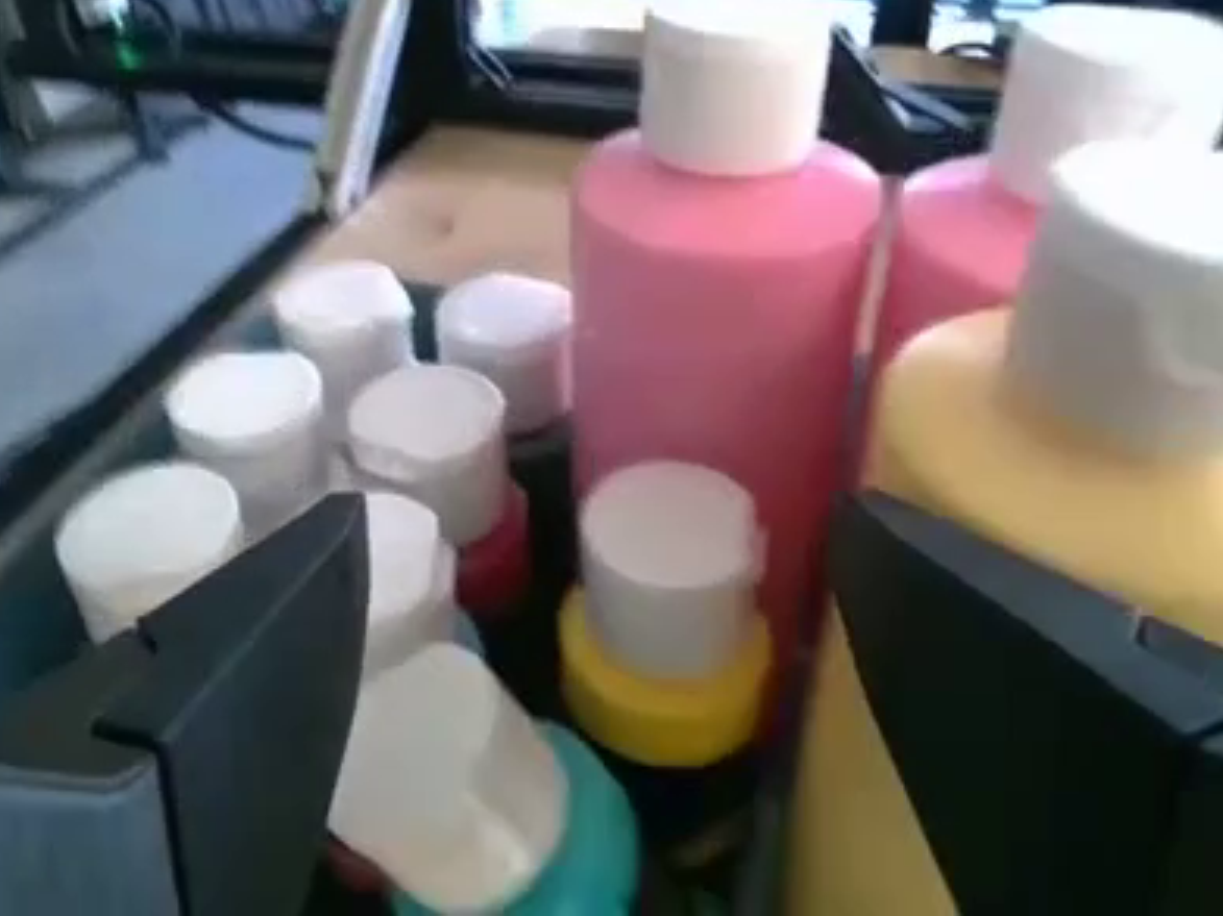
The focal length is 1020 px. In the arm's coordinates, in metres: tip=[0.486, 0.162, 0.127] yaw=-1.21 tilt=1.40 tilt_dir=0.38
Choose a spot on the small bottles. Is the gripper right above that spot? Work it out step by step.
Small bottles: pixel (411, 467)
Spot straight below the gripper: (623, 836)
Gap right in the picture ≈ -0.030 m
Gap up in the picture ≈ 0.048 m
Picture right, in the arm's axes = (cos(yaw), sin(yaw)) = (cos(-1.21), sin(-1.21)) = (0.353, -0.936)
Picture up, in the arm's axes = (-sin(yaw), cos(yaw)) = (0.936, 0.353)
Move = gap right · picture right + gap up · picture up = -0.030 · (0.353, -0.936) + 0.048 · (0.936, 0.353) = (0.034, 0.045) m
Goal = tip + move = (0.486, 0.162) + (0.034, 0.045) = (0.520, 0.207) m
Length of the move = √(0.034² + 0.045²) = 0.056 m
Lined up (within 0.02 m)? 0.056 ≥ 0.02, so no
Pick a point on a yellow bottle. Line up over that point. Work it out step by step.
Yellow bottle: pixel (1146, 511)
Spot straight below the gripper: (623, 836)
Gap right in the picture ≈ 0.050 m
Gap up in the picture ≈ -0.008 m (as if seen from straight overhead; perspective puts the point's pixel above the landing spot)
Picture right, in the arm's axes = (cos(yaw), sin(yaw)) = (cos(-1.21), sin(-1.21)) = (0.353, -0.936)
Picture up, in the arm's axes = (-sin(yaw), cos(yaw)) = (0.936, 0.353)
Move = gap right · picture right + gap up · picture up = 0.050 · (0.353, -0.936) + (-0.008) · (0.936, 0.353) = (0.010, -0.050) m
Goal = tip + move = (0.486, 0.162) + (0.010, -0.050) = (0.496, 0.112) m
Length of the move = √(0.010² + (-0.050)²) = 0.051 m
Lined up to begin with (within 0.02 m)? 0.051 ≥ 0.02, so no
